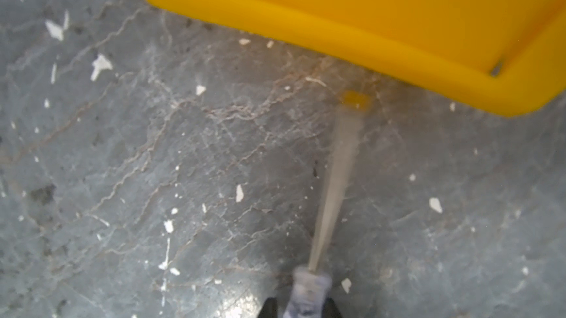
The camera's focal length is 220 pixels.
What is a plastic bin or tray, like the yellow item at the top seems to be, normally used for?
Holding or storing things

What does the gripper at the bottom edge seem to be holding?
A thin tool with a clear end

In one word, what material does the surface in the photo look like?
Stone

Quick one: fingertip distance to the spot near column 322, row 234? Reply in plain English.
Straight-line range from the fingertips to the spot near column 322, row 234: 3.0 centimeters.

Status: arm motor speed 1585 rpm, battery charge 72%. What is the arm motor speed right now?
The arm motor speed is 1585 rpm.

